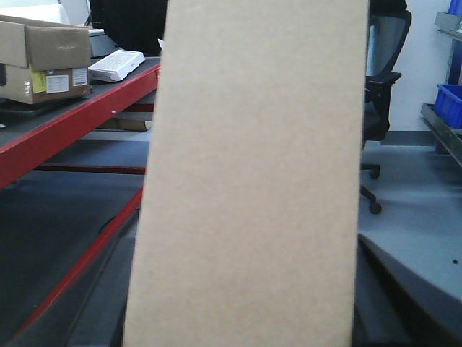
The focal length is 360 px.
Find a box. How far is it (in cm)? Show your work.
Position in the image: (253, 165)
Endpoints: (147, 168), (359, 179)
Span in the image = √((359 - 147)² + (179 - 168)²) = 212 px
Physical span ≈ 4.7 cm
Distance = focal length · physical span / span in the image = 360 · 4.7 / 212 = 8.0 cm
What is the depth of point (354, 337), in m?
0.07
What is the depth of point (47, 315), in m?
0.07
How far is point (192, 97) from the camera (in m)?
0.08
